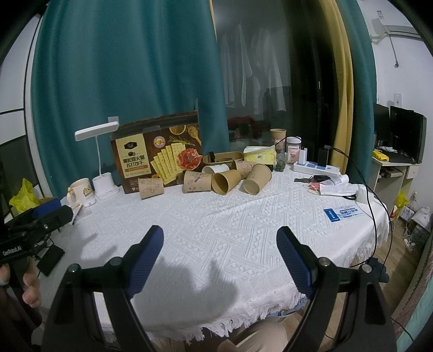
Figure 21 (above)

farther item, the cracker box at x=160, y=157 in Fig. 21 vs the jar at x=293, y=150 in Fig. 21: The jar.
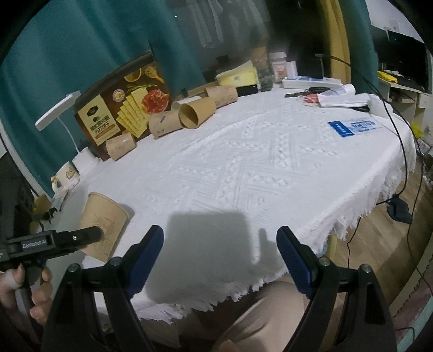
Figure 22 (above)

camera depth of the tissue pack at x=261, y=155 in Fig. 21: 61.7 cm.
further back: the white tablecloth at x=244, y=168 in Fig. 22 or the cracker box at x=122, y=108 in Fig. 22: The cracker box.
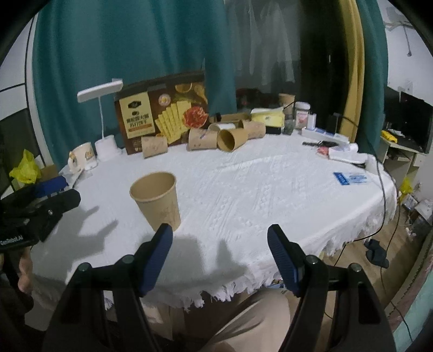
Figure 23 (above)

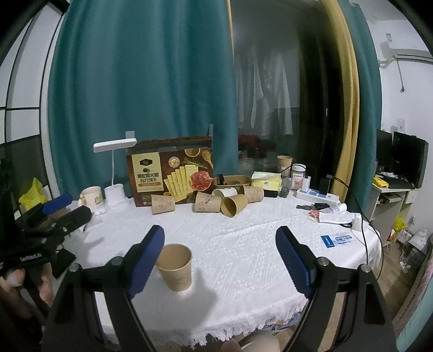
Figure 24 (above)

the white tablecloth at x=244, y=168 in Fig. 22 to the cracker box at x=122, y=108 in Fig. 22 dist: 44.8 cm.
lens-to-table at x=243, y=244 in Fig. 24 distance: 43.1 cm.
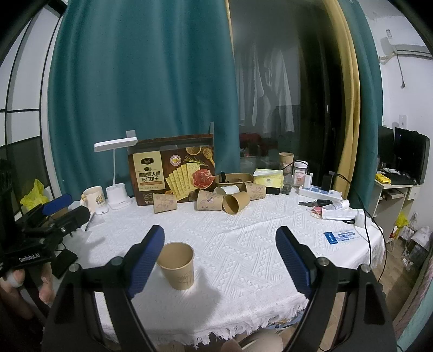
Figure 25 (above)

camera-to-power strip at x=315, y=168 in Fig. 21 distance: 56.4 cm.
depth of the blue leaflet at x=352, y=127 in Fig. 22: 21.8 cm.
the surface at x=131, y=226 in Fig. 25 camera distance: 49.2 cm.
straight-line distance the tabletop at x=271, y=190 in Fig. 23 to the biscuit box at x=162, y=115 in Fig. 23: 43.7 cm.
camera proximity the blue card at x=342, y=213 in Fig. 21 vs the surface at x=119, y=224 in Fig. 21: The blue card at x=342, y=213 in Fig. 21.
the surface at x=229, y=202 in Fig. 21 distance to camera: 48.1 cm.
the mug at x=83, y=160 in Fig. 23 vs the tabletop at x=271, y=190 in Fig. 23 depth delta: 16.1 cm.
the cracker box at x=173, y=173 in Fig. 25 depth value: 61.5 cm.
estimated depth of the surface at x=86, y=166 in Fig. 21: 59.2 cm.
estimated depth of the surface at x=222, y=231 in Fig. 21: 37.4 cm.
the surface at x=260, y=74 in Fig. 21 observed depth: 115.0 cm.
